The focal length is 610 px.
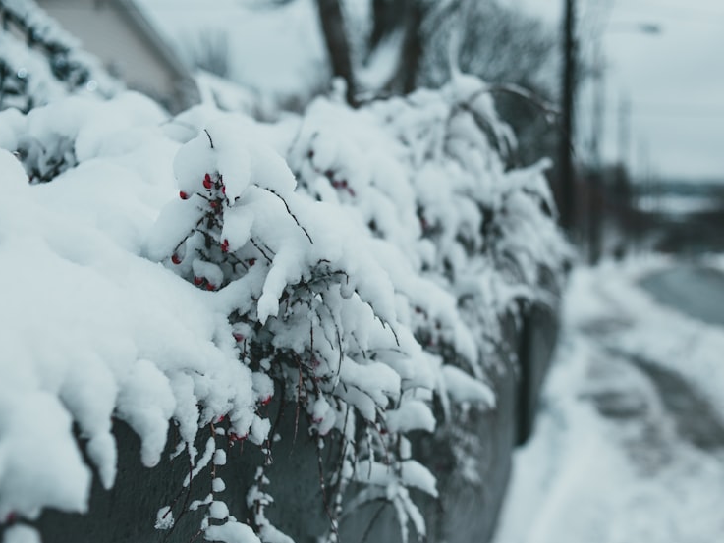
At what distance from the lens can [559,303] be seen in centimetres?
835

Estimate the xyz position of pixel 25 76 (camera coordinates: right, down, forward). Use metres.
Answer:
(-1.72, -1.00, 3.26)

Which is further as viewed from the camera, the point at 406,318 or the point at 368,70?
the point at 368,70

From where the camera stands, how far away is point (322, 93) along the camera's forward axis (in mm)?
3031

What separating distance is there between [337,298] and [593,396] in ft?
21.1

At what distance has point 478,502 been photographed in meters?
2.91

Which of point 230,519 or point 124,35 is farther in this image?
point 124,35

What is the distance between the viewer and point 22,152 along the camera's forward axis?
6.05 feet

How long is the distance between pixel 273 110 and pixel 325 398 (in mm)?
2943

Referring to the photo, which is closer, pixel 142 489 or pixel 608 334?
pixel 142 489

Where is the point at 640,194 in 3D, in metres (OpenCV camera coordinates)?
(28.33, -7.79, 60.80)

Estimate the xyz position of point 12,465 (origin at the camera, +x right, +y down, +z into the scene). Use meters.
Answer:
(-0.40, 0.22, 0.72)

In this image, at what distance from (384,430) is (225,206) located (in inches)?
27.7

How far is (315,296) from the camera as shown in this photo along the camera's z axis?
4.24ft

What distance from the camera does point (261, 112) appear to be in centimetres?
339

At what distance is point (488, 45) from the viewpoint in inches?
596

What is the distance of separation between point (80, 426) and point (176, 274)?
0.47 meters

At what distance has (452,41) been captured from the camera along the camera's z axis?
276 cm

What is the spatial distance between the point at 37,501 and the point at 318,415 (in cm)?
71

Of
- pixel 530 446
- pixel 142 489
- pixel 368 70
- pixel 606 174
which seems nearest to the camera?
pixel 142 489

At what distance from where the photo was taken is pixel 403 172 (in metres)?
1.98

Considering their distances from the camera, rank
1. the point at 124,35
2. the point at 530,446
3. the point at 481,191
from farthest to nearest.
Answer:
the point at 124,35, the point at 530,446, the point at 481,191

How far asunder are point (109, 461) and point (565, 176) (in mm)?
9572
